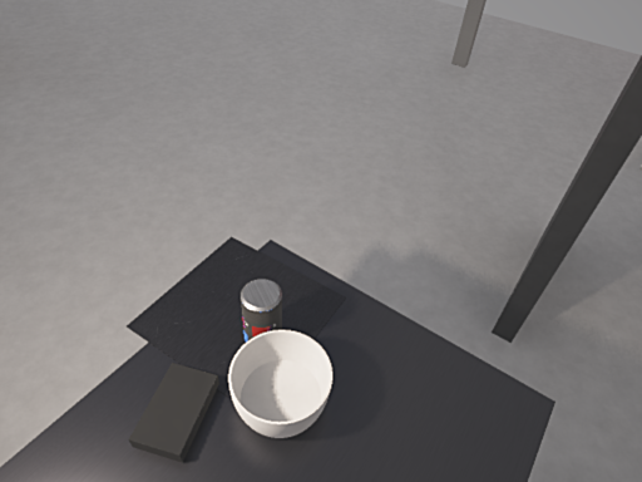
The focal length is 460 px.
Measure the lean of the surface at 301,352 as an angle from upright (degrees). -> ~9°.
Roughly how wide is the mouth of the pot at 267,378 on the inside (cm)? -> ~14.8 centimeters.
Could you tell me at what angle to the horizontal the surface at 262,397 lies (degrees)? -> ~0°.
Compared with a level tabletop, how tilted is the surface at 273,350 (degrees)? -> ~79°.
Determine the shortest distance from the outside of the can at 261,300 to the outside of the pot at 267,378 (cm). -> ~1.1 centimeters.
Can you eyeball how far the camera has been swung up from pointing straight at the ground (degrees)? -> ~46°.
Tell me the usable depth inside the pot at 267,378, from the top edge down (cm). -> ~7.0 centimeters.
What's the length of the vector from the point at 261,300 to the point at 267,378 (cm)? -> ~13.6 centimeters.
